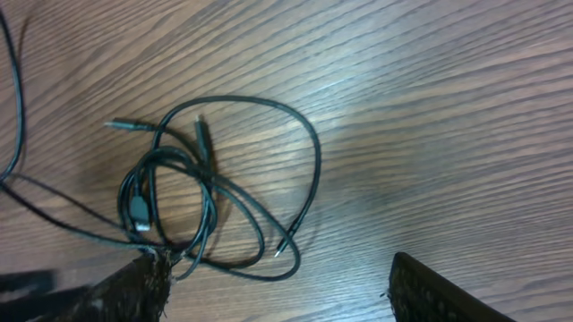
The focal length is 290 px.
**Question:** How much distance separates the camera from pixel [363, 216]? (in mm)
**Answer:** Maybe 235 mm.

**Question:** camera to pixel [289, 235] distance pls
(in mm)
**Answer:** Maybe 251 mm.

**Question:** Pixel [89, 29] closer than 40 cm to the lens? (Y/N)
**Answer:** Y

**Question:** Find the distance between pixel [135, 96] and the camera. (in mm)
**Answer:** 265 mm, roughly.

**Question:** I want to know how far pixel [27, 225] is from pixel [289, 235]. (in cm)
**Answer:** It comes to 30.2 cm.

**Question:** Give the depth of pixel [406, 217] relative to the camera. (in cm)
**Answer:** About 22.8 cm from the camera.

